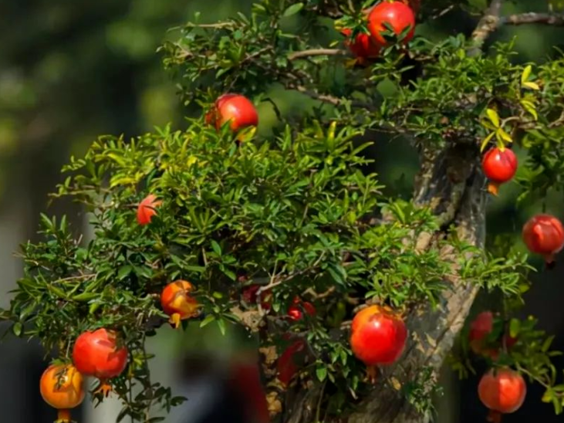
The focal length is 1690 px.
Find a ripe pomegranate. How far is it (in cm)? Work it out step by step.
Pixel: (99, 357)
Opposite edges: (86, 331), (110, 390)
Span in the image = √((110 − 86)² + (390 − 331)²) = 64 px
Physical span ≈ 5.3 cm
Distance from the camera = focal length × physical span / span in the image = 1690 × 5.3 / 64 = 140.0 cm
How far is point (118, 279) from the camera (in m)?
1.390
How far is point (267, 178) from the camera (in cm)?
140.0
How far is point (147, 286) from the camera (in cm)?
141.5
